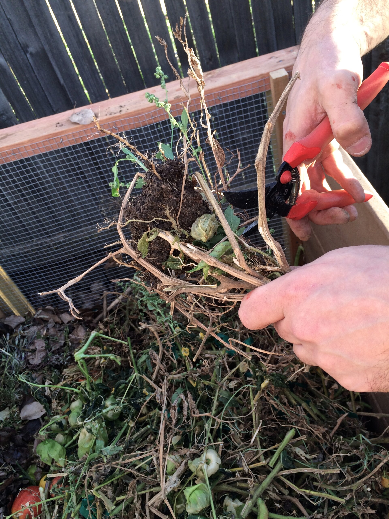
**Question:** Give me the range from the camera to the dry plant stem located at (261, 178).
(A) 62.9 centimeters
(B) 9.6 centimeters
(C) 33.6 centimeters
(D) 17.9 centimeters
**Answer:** C

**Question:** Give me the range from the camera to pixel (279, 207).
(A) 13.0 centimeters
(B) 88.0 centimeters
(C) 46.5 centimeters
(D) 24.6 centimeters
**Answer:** C

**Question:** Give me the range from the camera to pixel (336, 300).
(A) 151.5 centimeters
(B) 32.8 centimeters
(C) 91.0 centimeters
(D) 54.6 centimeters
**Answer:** B

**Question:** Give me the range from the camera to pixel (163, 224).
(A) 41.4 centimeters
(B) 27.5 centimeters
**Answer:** A

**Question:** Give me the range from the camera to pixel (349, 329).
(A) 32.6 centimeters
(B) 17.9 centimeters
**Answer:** A

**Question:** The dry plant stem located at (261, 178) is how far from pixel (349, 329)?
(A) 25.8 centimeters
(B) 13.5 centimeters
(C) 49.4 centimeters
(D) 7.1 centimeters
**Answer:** B

